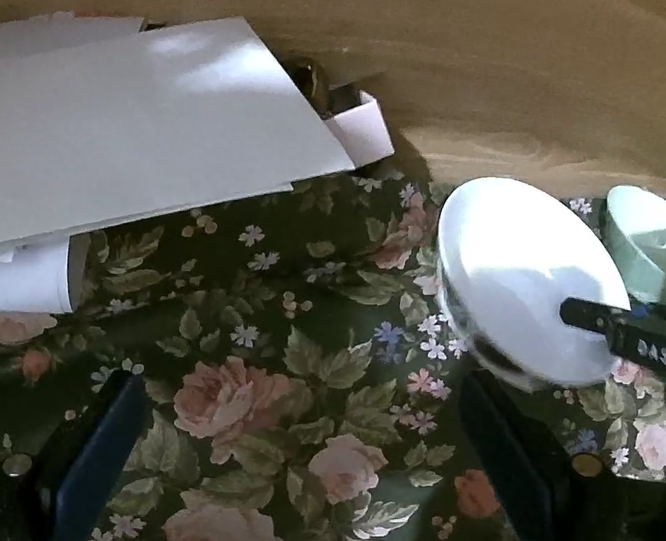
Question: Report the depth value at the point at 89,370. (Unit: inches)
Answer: 7.7 in

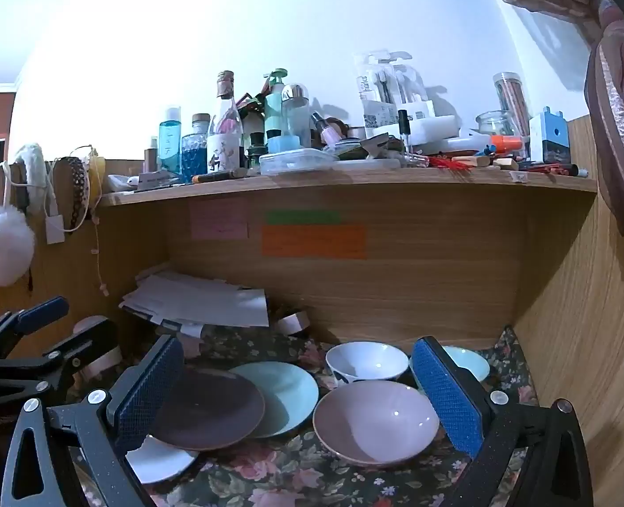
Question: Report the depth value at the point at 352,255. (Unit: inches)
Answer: 19.8 in

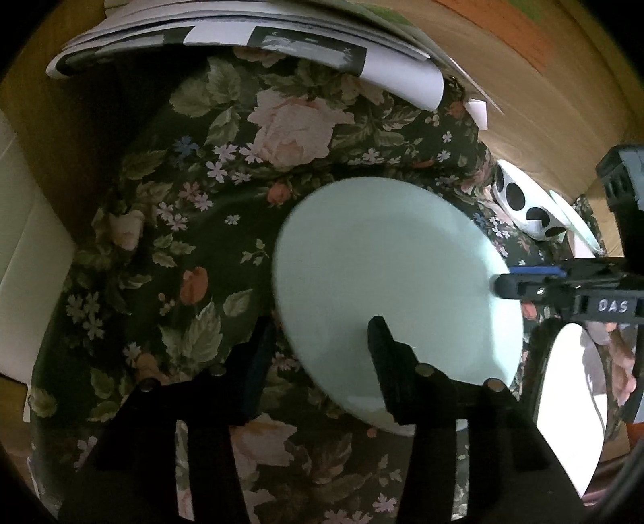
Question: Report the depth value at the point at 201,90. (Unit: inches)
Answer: 3.8 in

